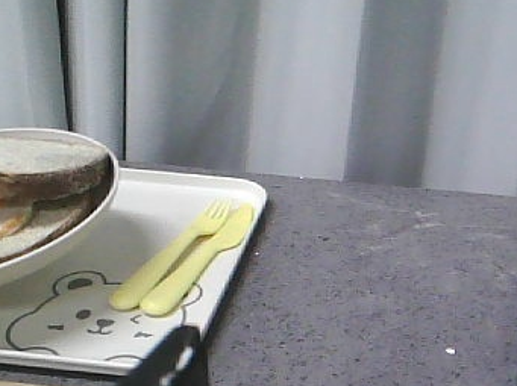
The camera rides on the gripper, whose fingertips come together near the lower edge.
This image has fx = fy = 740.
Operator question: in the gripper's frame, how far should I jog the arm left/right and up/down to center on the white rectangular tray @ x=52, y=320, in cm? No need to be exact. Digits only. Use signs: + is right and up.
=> (-20, -20)
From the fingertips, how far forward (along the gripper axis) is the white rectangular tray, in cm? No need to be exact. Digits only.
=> 33
